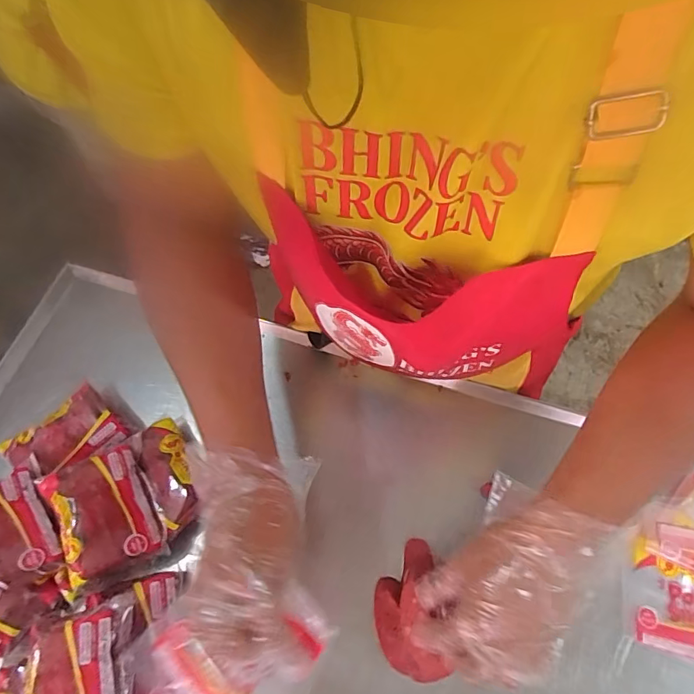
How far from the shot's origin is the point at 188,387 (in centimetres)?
44.0

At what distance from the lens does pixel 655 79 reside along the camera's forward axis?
0.19 metres

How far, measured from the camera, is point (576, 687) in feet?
1.61

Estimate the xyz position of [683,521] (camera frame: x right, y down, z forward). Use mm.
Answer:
(391, 202, 527)

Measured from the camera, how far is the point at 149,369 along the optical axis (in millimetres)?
660

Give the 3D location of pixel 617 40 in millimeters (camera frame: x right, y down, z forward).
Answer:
(110, -125, 183)

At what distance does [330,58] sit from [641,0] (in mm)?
128

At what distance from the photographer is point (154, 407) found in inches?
25.29

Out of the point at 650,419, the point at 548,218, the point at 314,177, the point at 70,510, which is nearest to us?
the point at 548,218

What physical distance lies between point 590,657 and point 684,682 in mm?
97

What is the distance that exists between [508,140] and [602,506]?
0.31 m

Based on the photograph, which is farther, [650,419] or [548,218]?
[650,419]

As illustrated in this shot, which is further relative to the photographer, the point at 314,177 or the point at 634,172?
the point at 314,177

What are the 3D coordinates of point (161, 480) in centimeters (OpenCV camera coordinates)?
(-21.8, 15.7, 55.5)

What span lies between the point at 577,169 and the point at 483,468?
0.52 meters

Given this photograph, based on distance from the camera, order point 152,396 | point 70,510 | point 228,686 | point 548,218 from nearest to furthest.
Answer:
point 548,218
point 228,686
point 70,510
point 152,396

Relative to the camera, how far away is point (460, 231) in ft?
0.95

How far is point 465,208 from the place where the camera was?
27.6 cm

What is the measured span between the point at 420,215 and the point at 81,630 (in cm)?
49.6

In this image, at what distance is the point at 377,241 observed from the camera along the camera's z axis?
32.3 cm

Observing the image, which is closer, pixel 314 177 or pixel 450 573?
pixel 314 177

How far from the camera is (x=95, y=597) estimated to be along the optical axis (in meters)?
0.51

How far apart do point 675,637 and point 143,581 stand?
58.6cm
